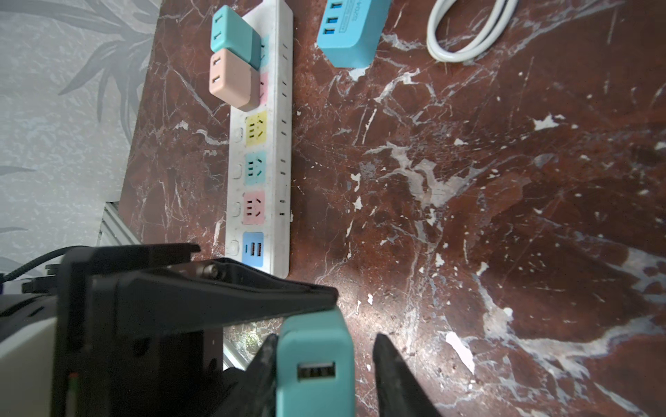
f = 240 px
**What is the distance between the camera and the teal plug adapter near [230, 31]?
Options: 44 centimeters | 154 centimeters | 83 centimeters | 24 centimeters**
24 centimeters

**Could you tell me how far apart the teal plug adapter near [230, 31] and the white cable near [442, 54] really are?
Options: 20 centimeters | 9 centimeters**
20 centimeters

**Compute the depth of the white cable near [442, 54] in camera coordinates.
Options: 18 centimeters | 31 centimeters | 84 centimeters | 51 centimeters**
18 centimeters

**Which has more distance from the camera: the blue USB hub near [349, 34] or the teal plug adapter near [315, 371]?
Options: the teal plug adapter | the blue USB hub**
the blue USB hub

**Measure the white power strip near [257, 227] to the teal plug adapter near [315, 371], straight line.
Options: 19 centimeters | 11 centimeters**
19 centimeters

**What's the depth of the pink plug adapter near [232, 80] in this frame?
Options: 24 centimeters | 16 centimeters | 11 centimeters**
24 centimeters

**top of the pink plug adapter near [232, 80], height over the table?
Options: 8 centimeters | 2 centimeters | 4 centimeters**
8 centimeters

